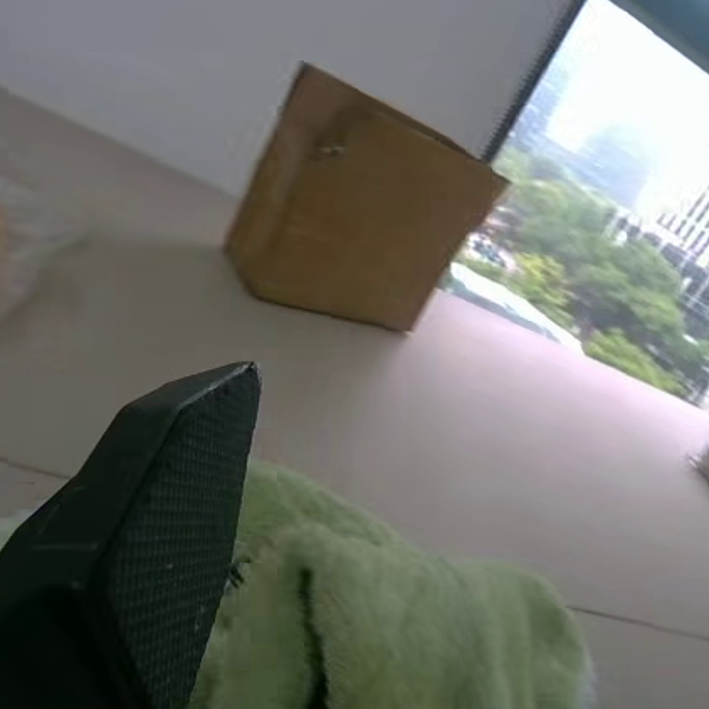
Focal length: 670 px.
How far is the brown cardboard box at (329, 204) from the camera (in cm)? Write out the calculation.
True size ≈ 14.6 cm
Edge pixels: (257, 166), (446, 266)
Size in pixels = √((446 - 257)² + (266 - 166)²) = 214 px
Distance from the camera = focal length · true size / size in pixels = 670 · 14.6 / 214 = 45.7 cm
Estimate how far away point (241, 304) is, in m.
0.424
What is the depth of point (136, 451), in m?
0.069
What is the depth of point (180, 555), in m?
0.072
